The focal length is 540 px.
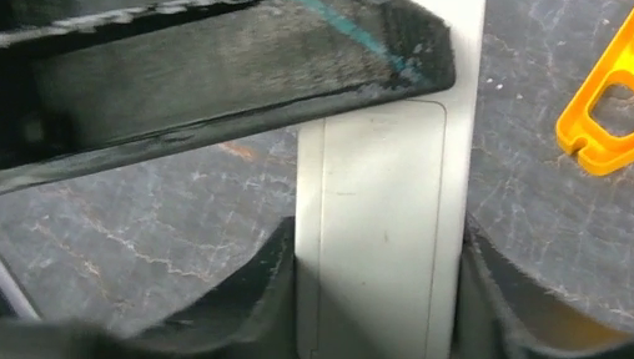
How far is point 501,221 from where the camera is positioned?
0.923ft

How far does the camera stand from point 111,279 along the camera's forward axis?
366 millimetres

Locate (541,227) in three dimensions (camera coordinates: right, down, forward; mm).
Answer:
(118, 25, 272)

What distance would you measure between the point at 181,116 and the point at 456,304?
0.211ft

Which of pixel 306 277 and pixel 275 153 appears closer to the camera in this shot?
pixel 306 277

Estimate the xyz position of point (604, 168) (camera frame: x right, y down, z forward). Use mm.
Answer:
(148, -5, 261)

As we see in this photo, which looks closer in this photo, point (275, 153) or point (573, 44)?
point (573, 44)

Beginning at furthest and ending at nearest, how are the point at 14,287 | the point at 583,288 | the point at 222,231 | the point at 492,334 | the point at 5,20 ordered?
the point at 14,287
the point at 222,231
the point at 583,288
the point at 5,20
the point at 492,334

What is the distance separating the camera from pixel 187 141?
0.100 meters

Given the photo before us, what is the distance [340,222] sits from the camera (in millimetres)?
111

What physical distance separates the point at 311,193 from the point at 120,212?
30.2 centimetres

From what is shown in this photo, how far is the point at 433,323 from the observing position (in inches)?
4.41

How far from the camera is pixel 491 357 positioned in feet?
0.247

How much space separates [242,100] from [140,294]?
11.20 inches

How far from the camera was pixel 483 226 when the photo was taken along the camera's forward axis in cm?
28.4

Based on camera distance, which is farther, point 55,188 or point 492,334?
point 55,188

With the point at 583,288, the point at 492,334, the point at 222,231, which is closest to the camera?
the point at 492,334

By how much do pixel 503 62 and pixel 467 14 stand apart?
234 mm

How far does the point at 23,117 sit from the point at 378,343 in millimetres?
79

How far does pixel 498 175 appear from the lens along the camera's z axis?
290mm

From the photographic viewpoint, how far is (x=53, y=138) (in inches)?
4.02

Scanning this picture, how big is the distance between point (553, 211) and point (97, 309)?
0.284 meters

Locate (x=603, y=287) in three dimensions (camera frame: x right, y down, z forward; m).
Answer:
(0.141, 0.053, 0.251)
